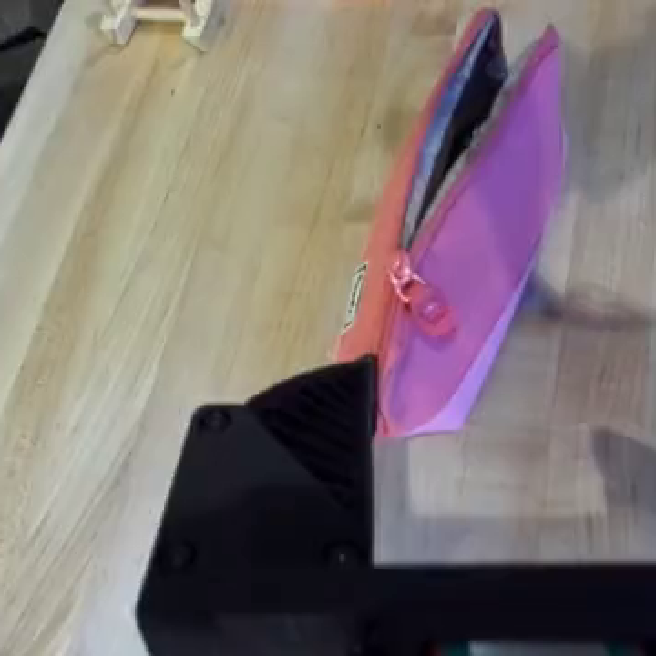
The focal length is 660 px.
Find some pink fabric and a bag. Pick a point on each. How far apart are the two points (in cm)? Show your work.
Pink fabric: pixel (474, 256), depth ≈ 31.9 cm
Bag: pixel (478, 179), depth ≈ 30.5 cm
Difference in the image plane ≈ 3.3 cm
Depth difference = 31.9 - 30.5 = 1.4 cm
Distance = √(difference in the image plane² + depth difference²) = √(3.3² + 1.4²) = 3.6 cm
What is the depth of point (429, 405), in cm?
32.8
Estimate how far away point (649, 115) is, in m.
0.405
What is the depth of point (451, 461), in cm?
35.0
